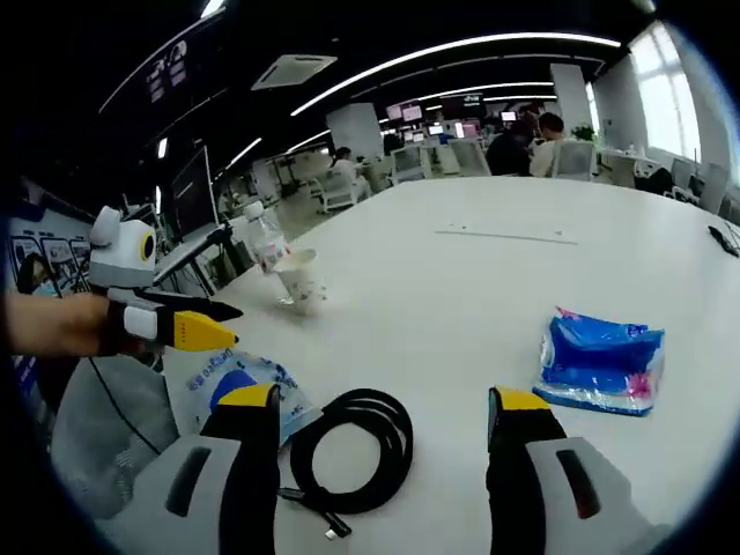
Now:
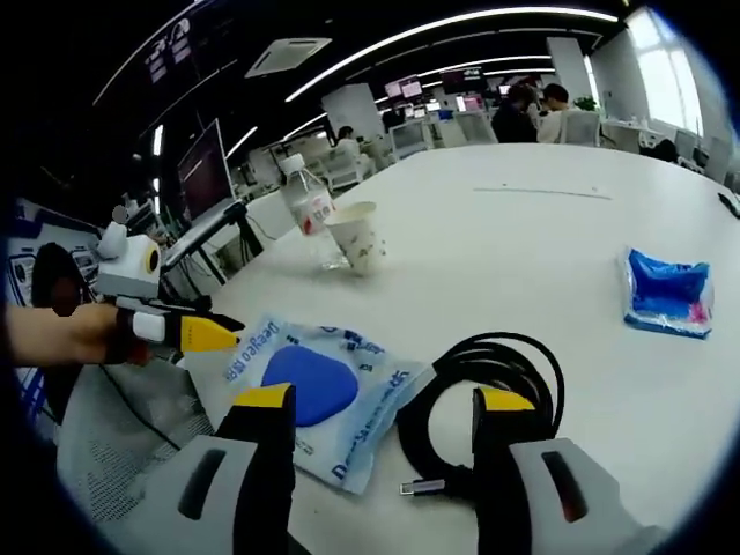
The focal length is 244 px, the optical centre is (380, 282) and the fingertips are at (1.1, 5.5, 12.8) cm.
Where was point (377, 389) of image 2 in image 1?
[283, 416]
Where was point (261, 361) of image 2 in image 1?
[216, 378]
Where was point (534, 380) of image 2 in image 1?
[406, 435]
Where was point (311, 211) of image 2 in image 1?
[266, 254]
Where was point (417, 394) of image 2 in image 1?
[304, 427]
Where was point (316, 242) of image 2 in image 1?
[271, 280]
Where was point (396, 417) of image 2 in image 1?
[287, 442]
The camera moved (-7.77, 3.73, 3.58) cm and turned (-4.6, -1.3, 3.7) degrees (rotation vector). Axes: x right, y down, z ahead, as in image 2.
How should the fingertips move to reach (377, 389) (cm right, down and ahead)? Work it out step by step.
Match in image 1: (283, 416)
Lens distortion: too large to triangulate
Estimated depth ≈ 16.8 cm
Right of the camera ≈ -0.2 cm
Down from the camera ≈ 7.9 cm
Offset = (right, down, depth) − fingertips = (-0.2, 7.9, 16.8) − (1.1, 5.5, 12.8) = (-1.3, 2.4, 4.0) cm
Is that point where the fingertips would close? no
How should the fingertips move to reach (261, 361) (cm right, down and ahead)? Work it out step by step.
Match in image 1: (216, 378)
Lens distortion: too large to triangulate
Estimated depth ≈ 23.8 cm
Right of the camera ≈ -13.2 cm
Down from the camera ≈ 8.8 cm
Offset = (right, down, depth) − fingertips = (-13.2, 8.8, 23.8) − (1.1, 5.5, 12.8) = (-14.3, 3.3, 11.0) cm
Is that point where the fingertips would close? no
